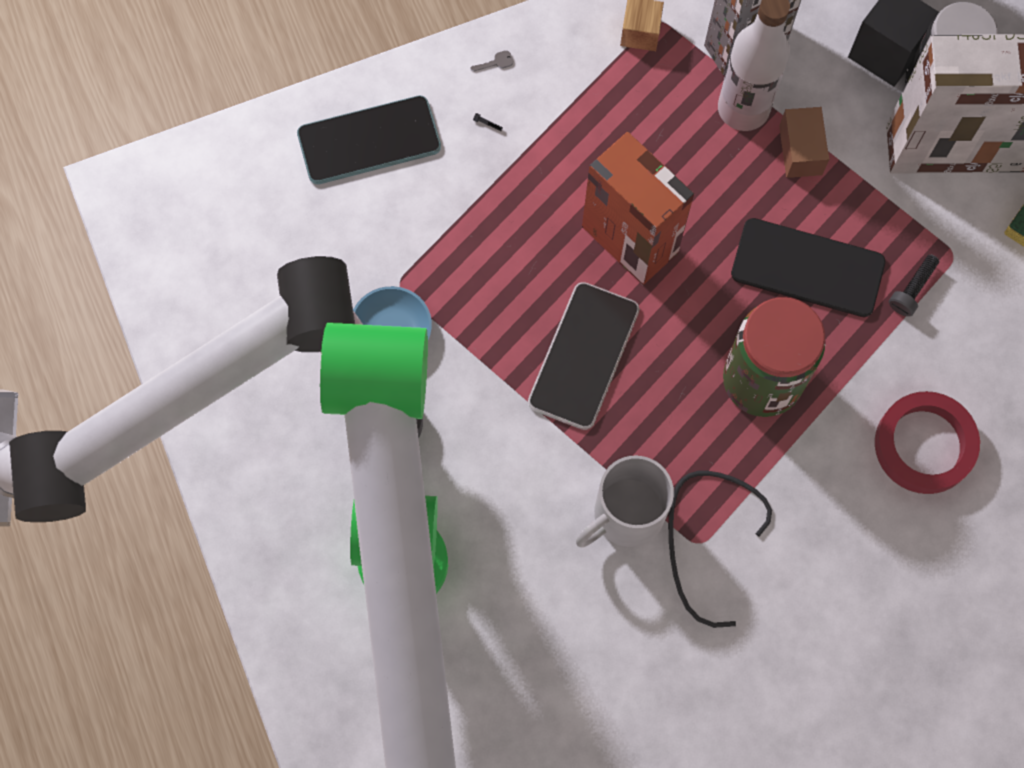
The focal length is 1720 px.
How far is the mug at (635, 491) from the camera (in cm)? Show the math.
Physical size ~ 9.7 cm
Opposite edges: (615, 543), (649, 459)
Size in pixels = sqrt((649 - 615)**2 + (543 - 459)**2) = 91 px
Depth = focal length * physical size / size in pixels = 1720 * 9.7 / 91 = 183.3 cm
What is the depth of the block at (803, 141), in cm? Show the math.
Physical size ~ 7.5 cm
Opposite edges: (799, 108), (808, 175)
Size in pixels = sqrt((808 - 799)**2 + (175 - 108)**2) = 68 px
Depth = focal length * physical size / size in pixels = 1720 * 7.5 / 68 = 189.7 cm
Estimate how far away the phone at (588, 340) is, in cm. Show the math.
Physical size ~ 15.6 cm
Opposite edges: (557, 419), (609, 291)
Size in pixels = sqrt((609 - 557)**2 + (419 - 291)**2) = 138 px
Depth = focal length * physical size / size in pixels = 1720 * 15.6 / 138 = 194.4 cm
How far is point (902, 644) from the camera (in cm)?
179.1
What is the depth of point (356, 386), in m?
1.311
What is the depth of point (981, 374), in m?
1.877
